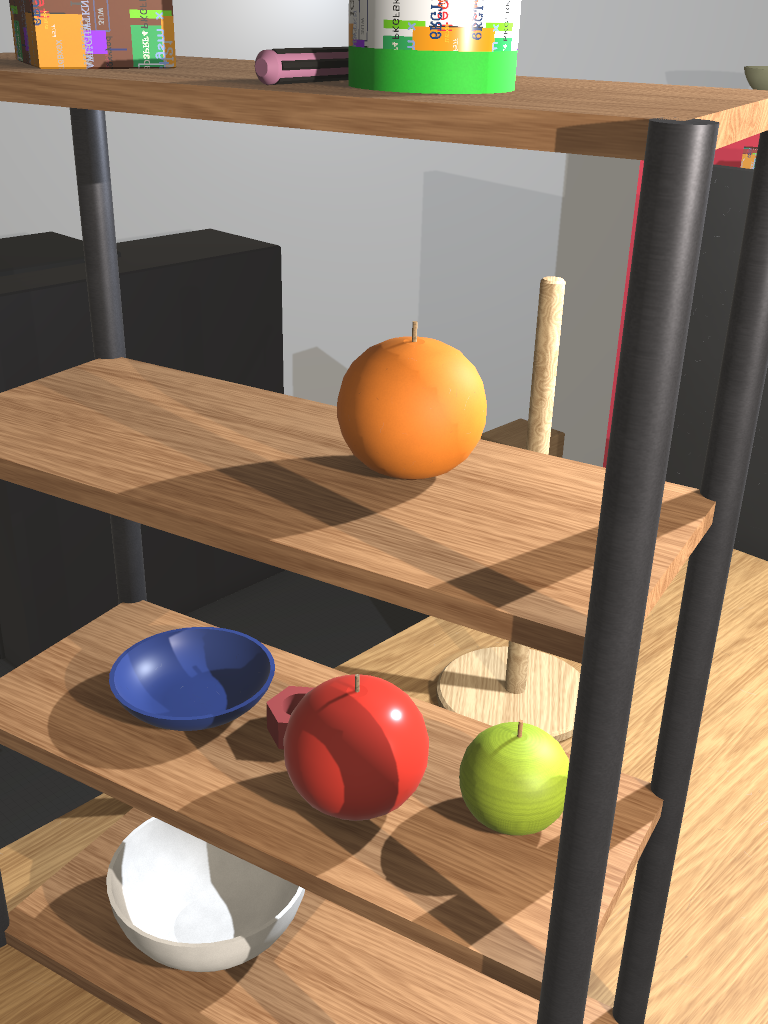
<question>What's the distance between point (13, 653) and the bowl at (195, 900) (centimetres)?</question>
<answer>163.9</answer>
<question>What's the distance between point (507, 816) and point (618, 922) (centimetres)?</question>
<answer>30.0</answer>
<question>What's the distance between point (233, 520) and point (575, 116) (centimetres)?</question>
<answer>24.6</answer>
<question>What's the distance between point (160, 326) and point (480, 751) (centimetres)?</question>
<answer>177.4</answer>
<question>how far behind the bowl at (195, 900), depth-wise, is point (13, 653) (centimetres)?</question>
<answer>150.0</answer>
<question>what depth is point (160, 326) at
Use centimetres.</question>
<answer>219.3</answer>
<question>What depth would a depth sensor at the camera report for point (233, 520) (centimetres)?</question>
<answer>50.3</answer>
<question>Give me the range from the camera to point (618, 922). Use centimetres.</question>
<answer>79.9</answer>
